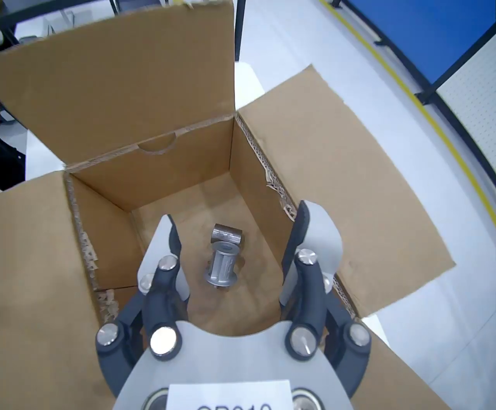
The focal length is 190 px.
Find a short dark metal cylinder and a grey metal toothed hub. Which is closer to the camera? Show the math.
Short dark metal cylinder: pixel (226, 234), depth ≈ 31.6 cm
Grey metal toothed hub: pixel (221, 268), depth ≈ 27.5 cm
Comparison: 27.5 < 31.6
Answer: grey metal toothed hub
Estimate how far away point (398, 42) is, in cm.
151.3
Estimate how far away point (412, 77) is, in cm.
155.1
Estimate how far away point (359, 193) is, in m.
0.214
